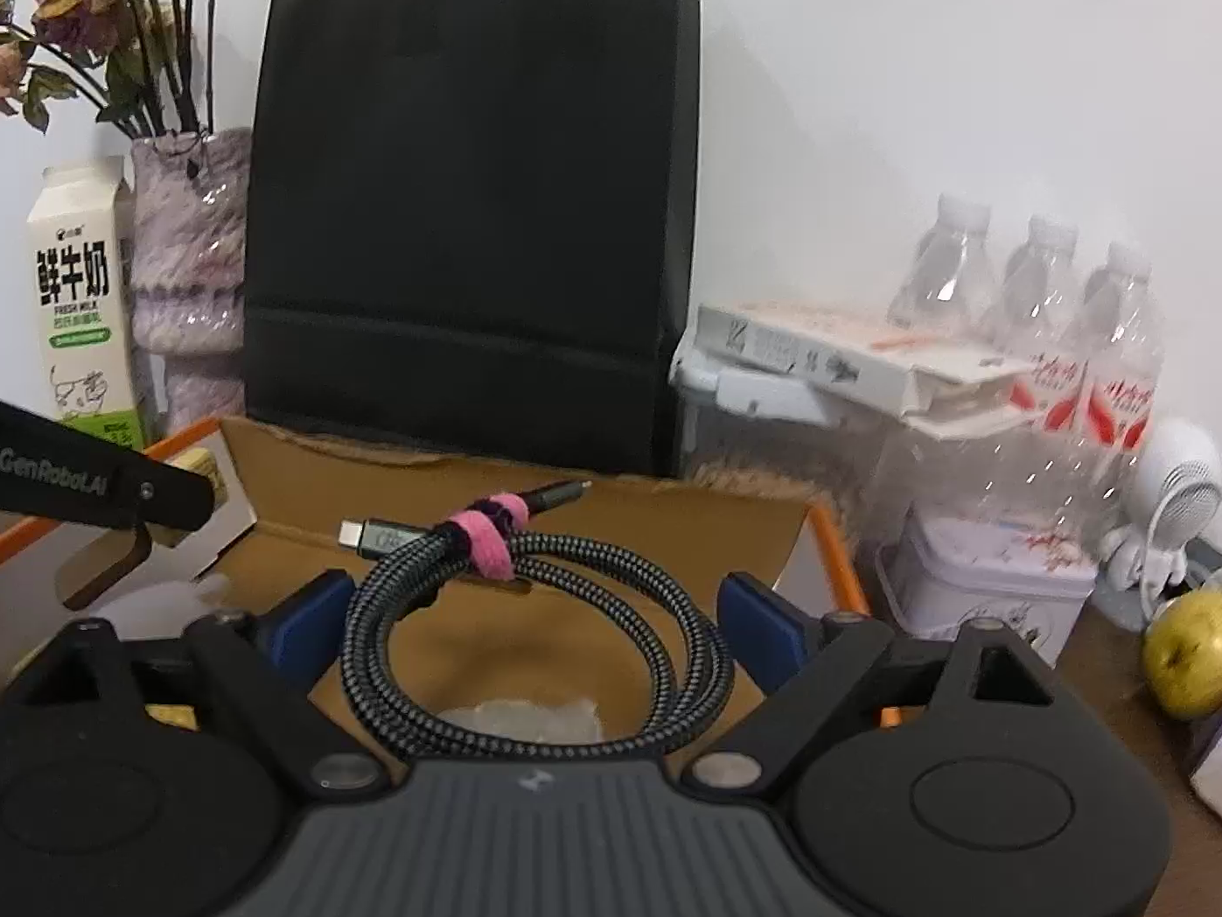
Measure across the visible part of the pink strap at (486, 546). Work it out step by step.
Real size: about 1.9 cm
Opposite edges: (467, 510), (503, 579)
Apparent size = sqrt((503 - 467)^2 + (579 - 510)^2) = 78 px
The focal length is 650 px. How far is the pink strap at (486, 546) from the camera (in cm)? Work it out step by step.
Depth = focal length * real size / apparent size = 650 * 1.9 / 78 = 15.8 cm
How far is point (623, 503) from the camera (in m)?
0.297
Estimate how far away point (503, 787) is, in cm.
5.3
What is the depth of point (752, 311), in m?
0.306
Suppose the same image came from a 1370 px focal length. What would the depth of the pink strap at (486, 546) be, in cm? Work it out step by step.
Depth = focal length * real size / apparent size = 1370 * 1.9 / 78 = 33.4 cm
